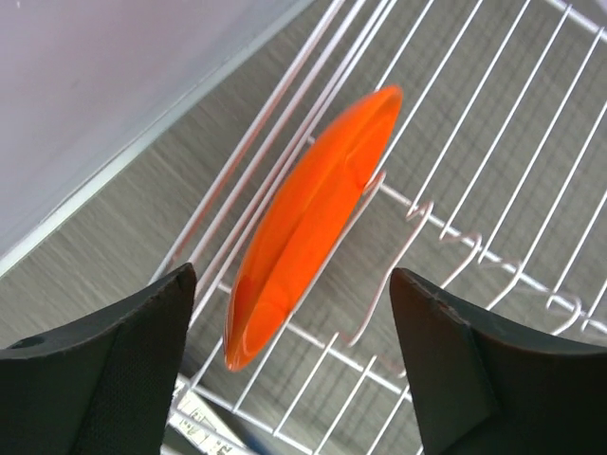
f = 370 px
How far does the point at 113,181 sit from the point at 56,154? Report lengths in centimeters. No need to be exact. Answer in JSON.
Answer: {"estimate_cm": 4}
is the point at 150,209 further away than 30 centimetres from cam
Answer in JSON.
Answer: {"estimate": false}
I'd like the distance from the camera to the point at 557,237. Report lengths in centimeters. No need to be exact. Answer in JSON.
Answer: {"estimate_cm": 28}
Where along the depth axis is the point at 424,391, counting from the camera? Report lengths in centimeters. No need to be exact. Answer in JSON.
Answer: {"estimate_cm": 11}
